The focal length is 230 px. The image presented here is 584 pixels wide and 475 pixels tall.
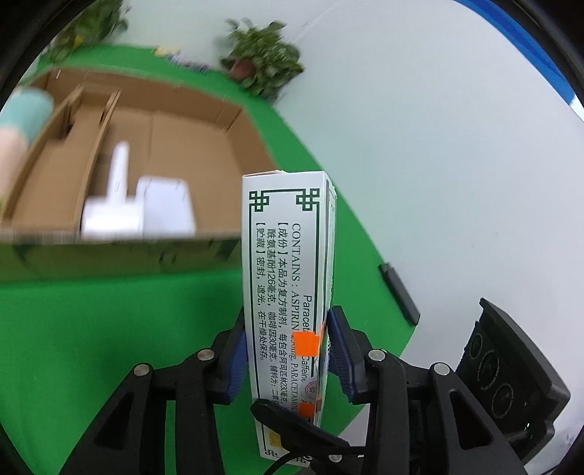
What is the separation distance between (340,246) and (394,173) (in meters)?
0.336

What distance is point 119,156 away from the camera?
0.587ft

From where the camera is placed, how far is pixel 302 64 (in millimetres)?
786

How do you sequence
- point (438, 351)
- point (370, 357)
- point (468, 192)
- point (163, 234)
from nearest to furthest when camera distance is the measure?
point (370, 357), point (163, 234), point (468, 192), point (438, 351)

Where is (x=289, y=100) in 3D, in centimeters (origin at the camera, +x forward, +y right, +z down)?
(85.3, -0.7, -69.2)

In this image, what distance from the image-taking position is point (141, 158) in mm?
241

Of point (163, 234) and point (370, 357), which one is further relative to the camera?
point (163, 234)

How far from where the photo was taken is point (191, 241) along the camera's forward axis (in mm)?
155

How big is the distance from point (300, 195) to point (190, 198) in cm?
22.8

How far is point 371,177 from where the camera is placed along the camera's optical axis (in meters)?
0.657

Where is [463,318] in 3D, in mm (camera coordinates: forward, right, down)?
(481, 491, 187)

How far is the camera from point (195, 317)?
0.633 feet

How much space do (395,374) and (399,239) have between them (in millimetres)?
624

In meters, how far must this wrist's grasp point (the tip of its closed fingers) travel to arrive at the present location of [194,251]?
0.096

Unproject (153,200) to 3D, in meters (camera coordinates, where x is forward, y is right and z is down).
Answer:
(0.196, -0.142, -0.054)

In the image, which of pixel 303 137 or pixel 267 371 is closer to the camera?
pixel 267 371

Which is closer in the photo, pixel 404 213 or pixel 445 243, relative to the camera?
pixel 445 243

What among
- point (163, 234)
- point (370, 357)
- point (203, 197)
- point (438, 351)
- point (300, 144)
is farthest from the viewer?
point (300, 144)

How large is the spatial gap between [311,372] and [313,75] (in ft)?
3.483

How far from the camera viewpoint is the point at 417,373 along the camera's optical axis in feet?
0.221

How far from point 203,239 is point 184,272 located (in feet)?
0.195

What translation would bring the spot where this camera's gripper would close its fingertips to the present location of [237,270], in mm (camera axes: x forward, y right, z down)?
(124, -63, -14)

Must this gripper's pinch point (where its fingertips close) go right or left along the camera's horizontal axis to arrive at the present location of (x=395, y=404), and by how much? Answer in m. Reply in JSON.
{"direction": "right", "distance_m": 0.032}

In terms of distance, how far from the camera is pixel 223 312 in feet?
0.707

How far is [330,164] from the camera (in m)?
0.752

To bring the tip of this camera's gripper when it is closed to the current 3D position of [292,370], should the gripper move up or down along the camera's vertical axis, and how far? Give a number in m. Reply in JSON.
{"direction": "down", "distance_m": 0.021}

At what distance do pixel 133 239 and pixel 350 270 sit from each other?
393 mm
